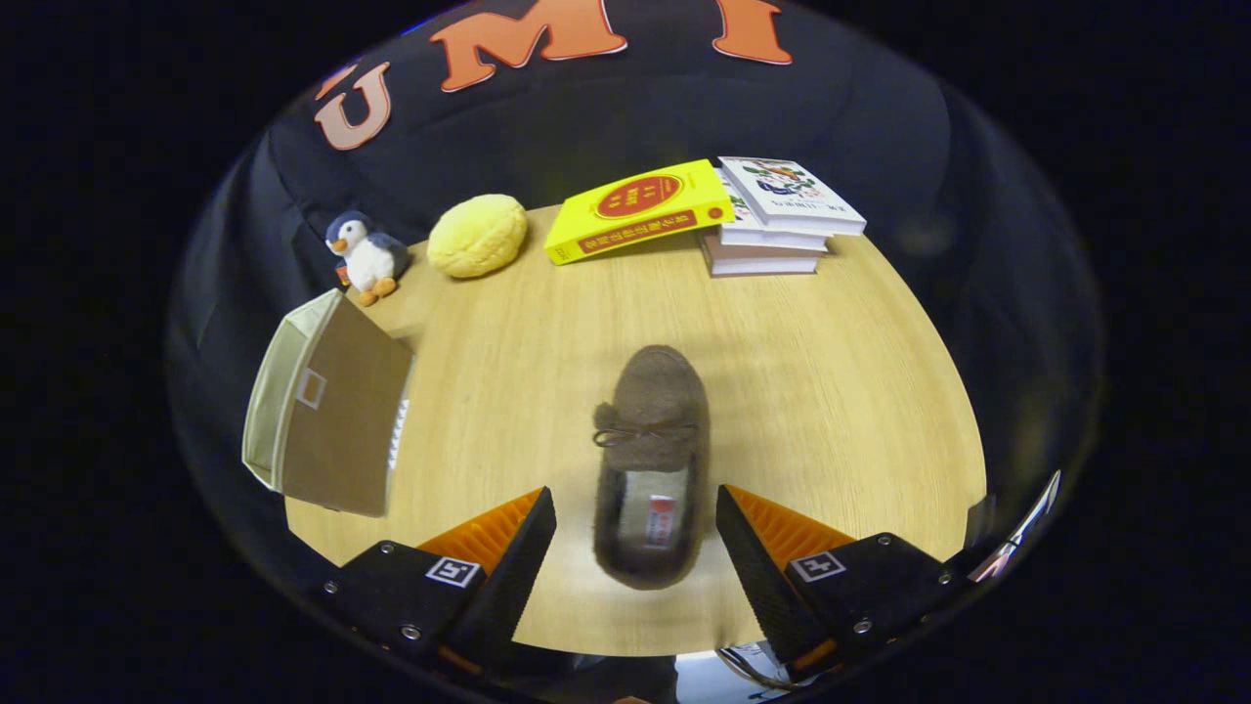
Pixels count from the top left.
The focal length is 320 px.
Q: In a coordinate system for this image where y increases upward, would the yellow book get a higher y value than the brown fuzzy shoe?
A: yes
Q: If the gripper ignored the item closer to the image's top edge, which of the brown fuzzy shoe or the yellow round plush would it pick?
A: the brown fuzzy shoe
Q: To stretch a string straight from the camera to one object, which needs the longer string, the brown fuzzy shoe or the yellow book?
A: the yellow book
